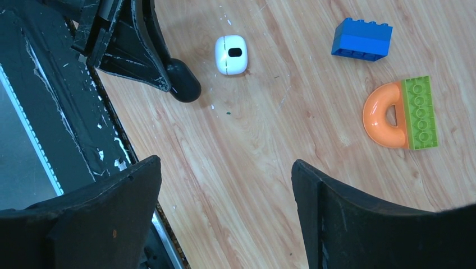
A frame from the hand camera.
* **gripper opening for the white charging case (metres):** 0.044
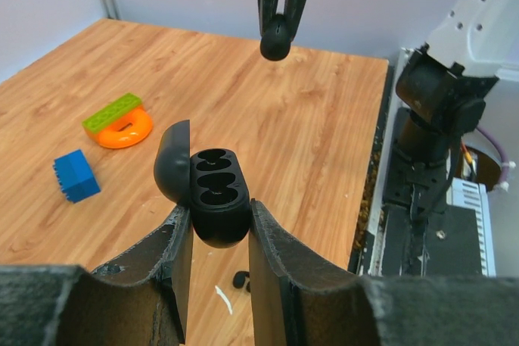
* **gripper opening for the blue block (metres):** 0.042
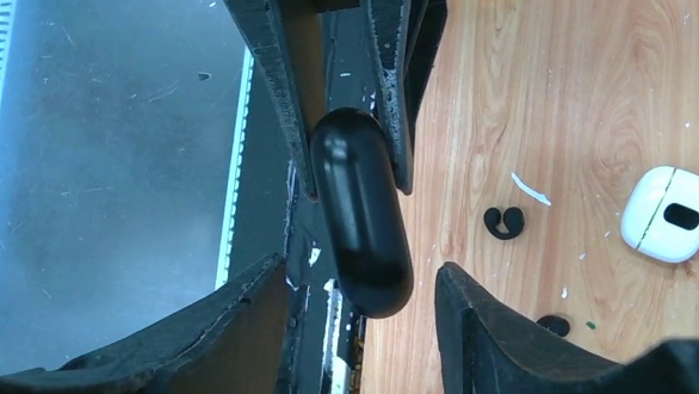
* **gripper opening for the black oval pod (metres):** 0.022
